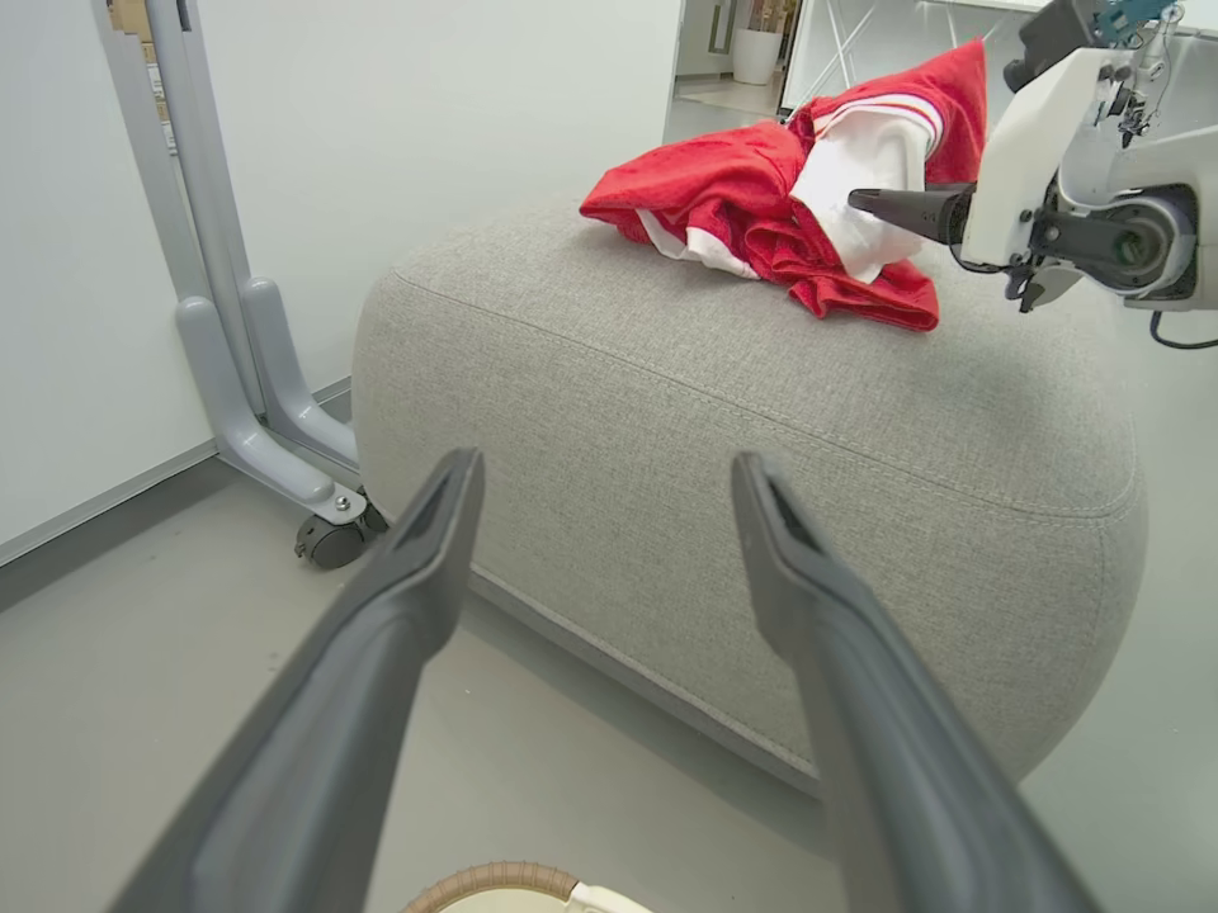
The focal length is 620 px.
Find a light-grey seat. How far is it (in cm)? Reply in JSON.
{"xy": [741, 419], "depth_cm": 34.9}
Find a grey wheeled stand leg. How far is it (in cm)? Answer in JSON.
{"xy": [329, 540], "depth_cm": 62.8}
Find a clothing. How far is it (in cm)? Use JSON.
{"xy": [779, 204], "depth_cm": 39.8}
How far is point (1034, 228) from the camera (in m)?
0.276
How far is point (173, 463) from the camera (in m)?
0.650
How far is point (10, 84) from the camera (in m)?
0.432
